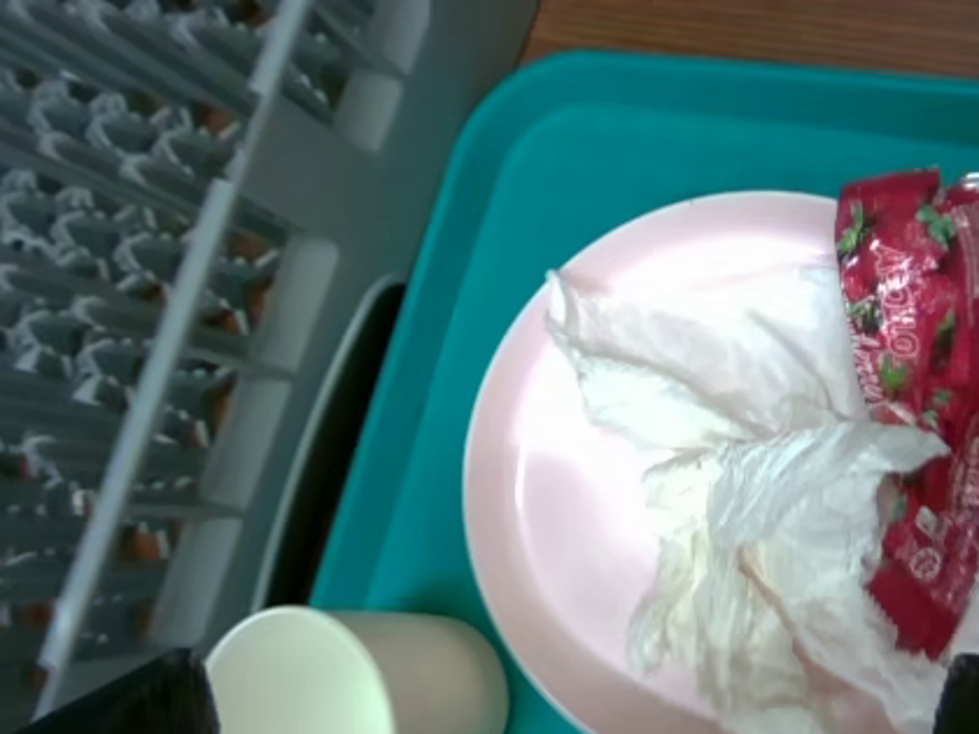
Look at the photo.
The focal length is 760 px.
> Does the extended centerline of the gripper come within 0.05 meters of the pinkish-white bowl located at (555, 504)?
1) Yes 2) No
2
> How far should the end effector advance along its axis to be level with the small white cup?
1) 0.04 meters 2) 0.08 meters
2
> What's the z-distance of the pinkish-white bowl from the camera?
1) 0.27 meters 2) 0.12 meters 3) 1.28 meters 4) 0.59 meters
1
> How far is the small white cup from the tool's pointing line, up or down, in the wrist camera image?
1) down: 0.08 meters 2) up: 0.08 meters
1
> Should the end effector go left or right so it's aligned with the small white cup?
1) right 2) left
2
